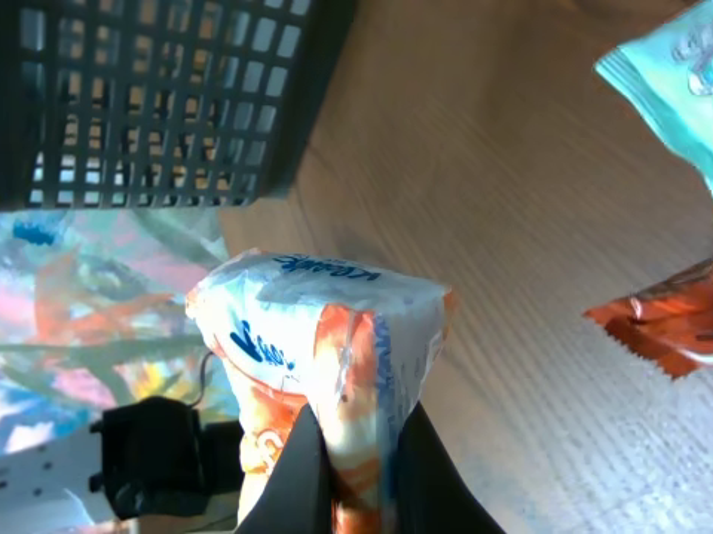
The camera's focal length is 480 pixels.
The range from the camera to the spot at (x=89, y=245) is 931 millimetres.
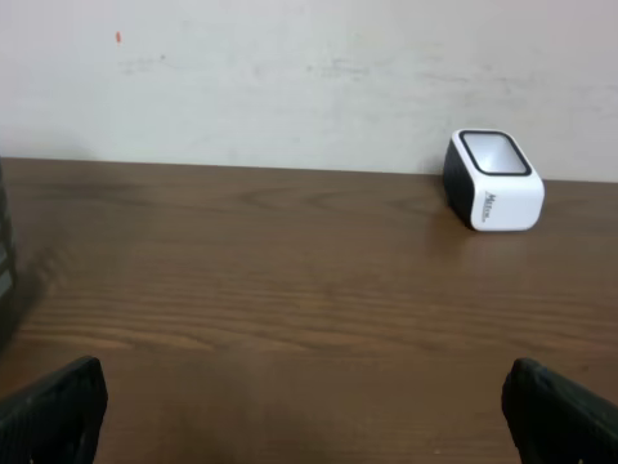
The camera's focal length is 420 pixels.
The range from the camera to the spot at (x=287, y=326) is 348 millimetres.
